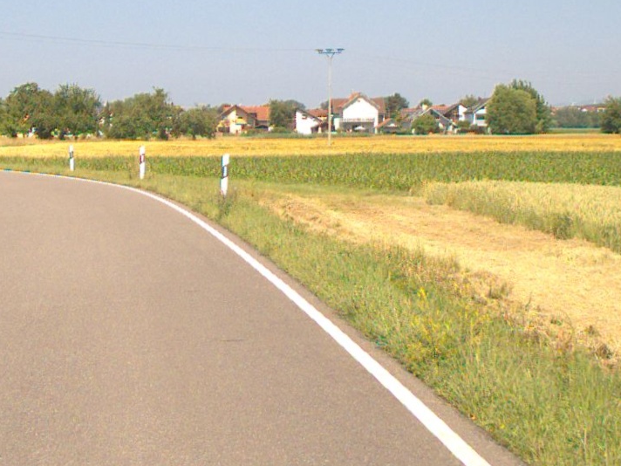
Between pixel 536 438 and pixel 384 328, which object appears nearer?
pixel 536 438

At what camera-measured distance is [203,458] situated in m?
6.68

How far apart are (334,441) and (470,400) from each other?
1.16 meters

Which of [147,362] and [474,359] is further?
[147,362]

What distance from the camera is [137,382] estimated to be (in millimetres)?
8651

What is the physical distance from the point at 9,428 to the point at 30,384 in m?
1.30

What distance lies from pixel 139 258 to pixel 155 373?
8192 mm

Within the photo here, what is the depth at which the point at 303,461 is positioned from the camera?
21.5 ft

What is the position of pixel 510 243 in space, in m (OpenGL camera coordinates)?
(3.87, -0.18, -28.09)

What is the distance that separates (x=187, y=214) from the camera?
25.8 m

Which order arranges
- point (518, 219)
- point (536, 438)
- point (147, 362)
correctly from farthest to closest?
1. point (518, 219)
2. point (147, 362)
3. point (536, 438)

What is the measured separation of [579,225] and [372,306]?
18.3 meters

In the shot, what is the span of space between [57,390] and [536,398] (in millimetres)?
2829

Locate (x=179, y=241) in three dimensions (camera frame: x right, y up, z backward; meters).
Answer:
(-1.83, -0.12, -19.60)

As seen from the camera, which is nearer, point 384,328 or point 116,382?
point 116,382

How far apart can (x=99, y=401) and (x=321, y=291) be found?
5.47 meters

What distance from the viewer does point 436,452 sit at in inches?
268

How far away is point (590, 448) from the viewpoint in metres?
6.60

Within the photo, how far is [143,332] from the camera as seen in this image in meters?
10.8

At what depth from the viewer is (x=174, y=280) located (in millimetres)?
14570

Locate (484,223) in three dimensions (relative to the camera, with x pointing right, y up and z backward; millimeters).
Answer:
(3989, 218, -33196)

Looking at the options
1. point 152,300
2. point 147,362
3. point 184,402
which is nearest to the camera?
point 184,402

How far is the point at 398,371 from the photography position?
9003 millimetres
